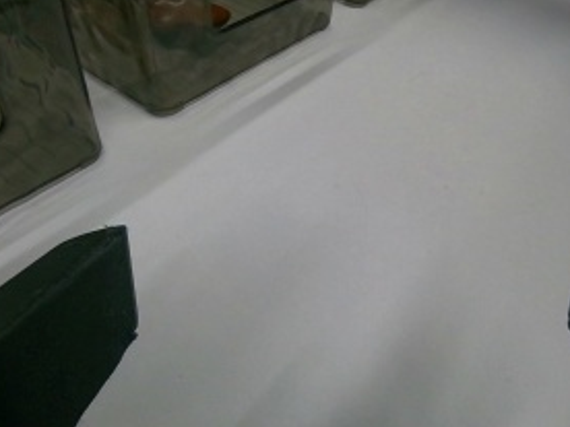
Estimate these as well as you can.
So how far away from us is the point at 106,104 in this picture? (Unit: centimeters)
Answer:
22.7 centimeters
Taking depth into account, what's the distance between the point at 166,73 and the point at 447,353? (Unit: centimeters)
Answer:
16.8 centimeters
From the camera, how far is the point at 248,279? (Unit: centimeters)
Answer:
16.5 centimeters
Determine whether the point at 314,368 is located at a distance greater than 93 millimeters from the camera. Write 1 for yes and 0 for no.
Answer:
1
